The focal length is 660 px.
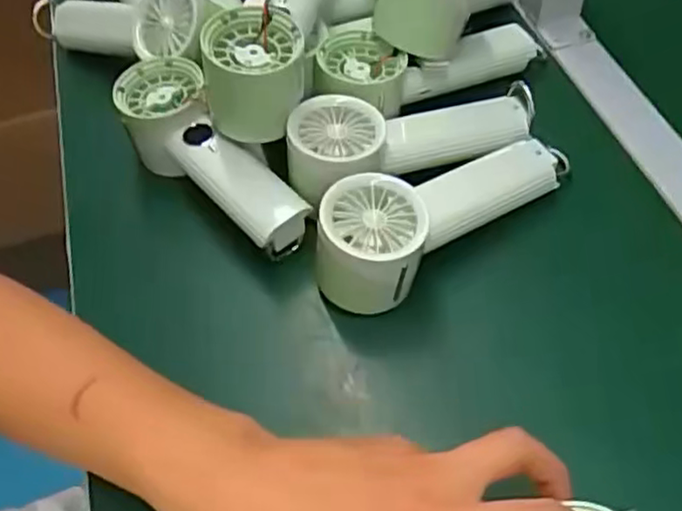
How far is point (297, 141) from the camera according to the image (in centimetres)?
40.8

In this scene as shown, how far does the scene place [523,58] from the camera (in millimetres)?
507

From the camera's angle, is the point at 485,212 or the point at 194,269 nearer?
the point at 485,212

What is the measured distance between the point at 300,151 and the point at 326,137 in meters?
0.023

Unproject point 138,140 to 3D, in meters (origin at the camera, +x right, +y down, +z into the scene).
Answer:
(-0.146, -0.083, 0.474)

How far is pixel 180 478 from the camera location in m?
0.272

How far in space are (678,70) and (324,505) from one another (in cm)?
75.7

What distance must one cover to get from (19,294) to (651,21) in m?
0.708

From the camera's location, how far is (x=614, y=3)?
0.707 metres

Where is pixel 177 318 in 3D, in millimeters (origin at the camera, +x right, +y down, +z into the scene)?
(-173, 67, 697)

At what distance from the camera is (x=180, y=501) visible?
0.270 m

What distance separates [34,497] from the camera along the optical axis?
1.453ft

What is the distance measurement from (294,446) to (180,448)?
4.9cm

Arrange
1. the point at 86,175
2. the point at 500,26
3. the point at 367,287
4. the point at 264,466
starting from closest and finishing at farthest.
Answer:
the point at 264,466 < the point at 367,287 < the point at 500,26 < the point at 86,175

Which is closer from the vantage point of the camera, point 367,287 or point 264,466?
point 264,466

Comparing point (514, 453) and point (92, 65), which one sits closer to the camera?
point (514, 453)

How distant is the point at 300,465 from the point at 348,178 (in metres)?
0.178

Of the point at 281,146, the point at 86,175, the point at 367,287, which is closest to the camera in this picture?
the point at 367,287

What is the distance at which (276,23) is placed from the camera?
1.396 feet

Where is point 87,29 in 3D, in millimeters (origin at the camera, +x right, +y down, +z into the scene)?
(-212, -190, 551)

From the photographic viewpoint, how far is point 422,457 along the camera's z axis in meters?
0.279

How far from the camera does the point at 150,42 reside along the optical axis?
1.657 ft

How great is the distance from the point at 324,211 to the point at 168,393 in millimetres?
133
